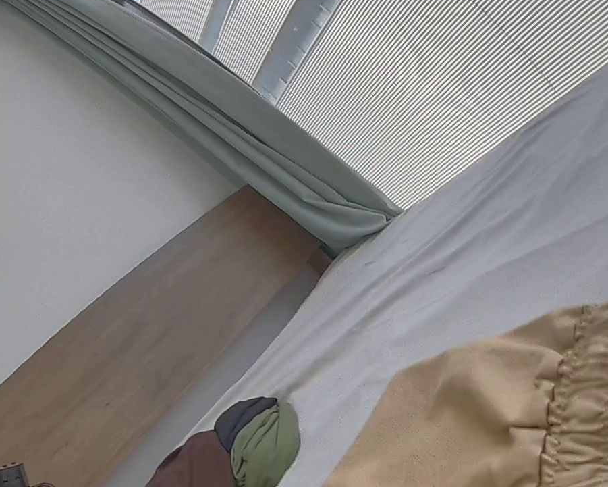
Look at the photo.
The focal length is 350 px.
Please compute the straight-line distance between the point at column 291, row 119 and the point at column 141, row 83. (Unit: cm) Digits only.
68.6
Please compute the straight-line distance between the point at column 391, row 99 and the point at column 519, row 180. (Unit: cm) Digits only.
64.3
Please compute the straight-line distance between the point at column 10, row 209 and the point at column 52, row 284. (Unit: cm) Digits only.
34.3
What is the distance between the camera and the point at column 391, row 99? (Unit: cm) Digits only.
110.7
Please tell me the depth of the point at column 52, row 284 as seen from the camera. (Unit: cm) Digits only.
90.1
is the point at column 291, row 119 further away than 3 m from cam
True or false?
false
